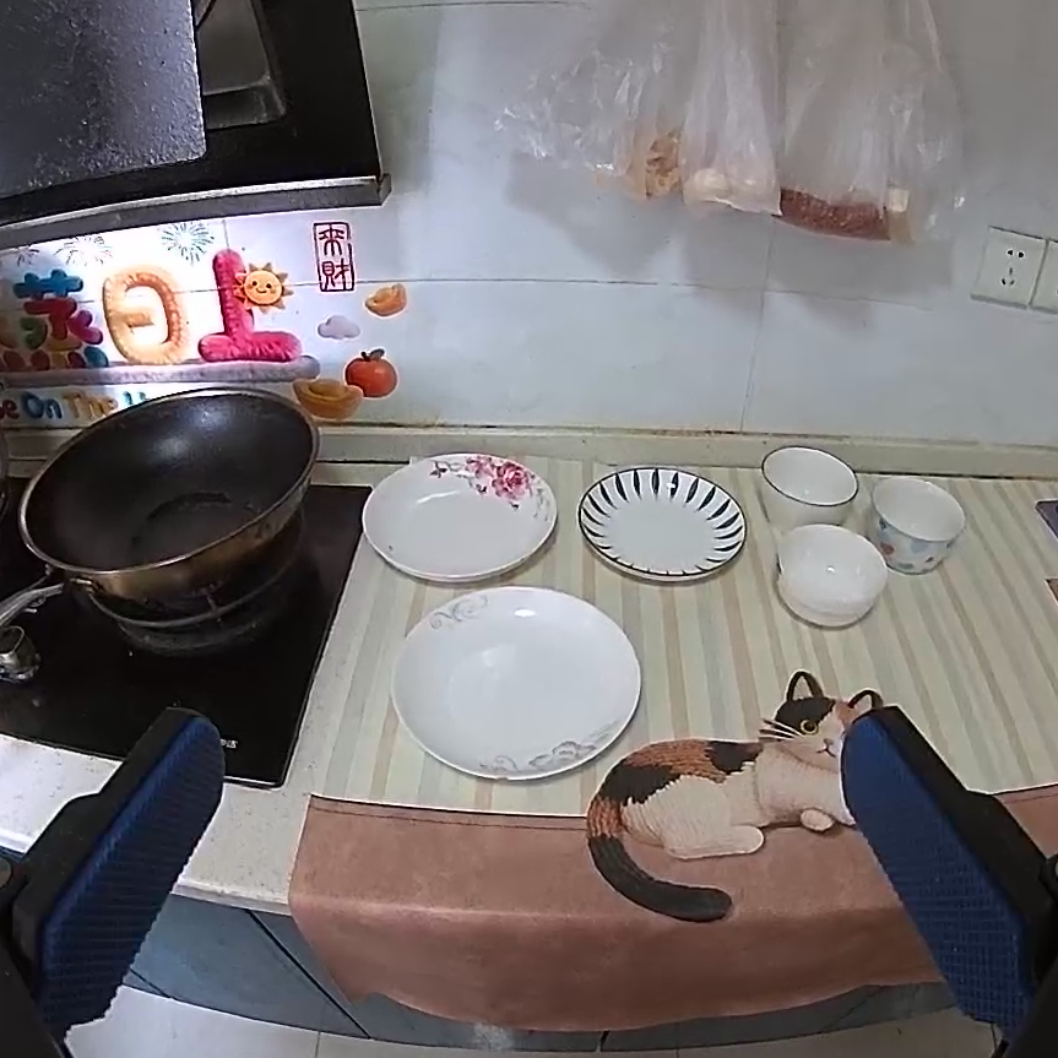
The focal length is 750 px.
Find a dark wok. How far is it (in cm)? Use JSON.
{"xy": [173, 490], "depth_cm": 75.0}
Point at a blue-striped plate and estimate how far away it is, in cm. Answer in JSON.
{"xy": [663, 524], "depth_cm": 82.1}
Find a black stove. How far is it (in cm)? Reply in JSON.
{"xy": [92, 689], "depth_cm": 61.7}
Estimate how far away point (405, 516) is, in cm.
84.5
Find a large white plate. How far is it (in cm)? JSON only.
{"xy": [514, 684], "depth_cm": 64.9}
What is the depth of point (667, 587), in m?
0.74
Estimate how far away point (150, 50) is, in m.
0.43
